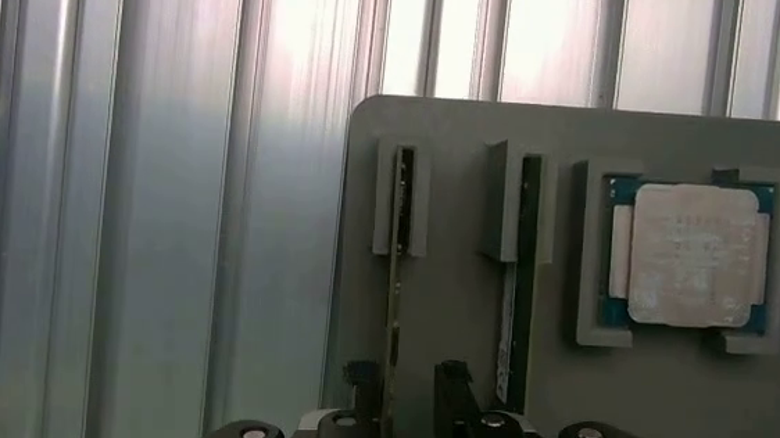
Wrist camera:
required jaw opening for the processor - 5 centimeters.
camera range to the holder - 18 centimeters.
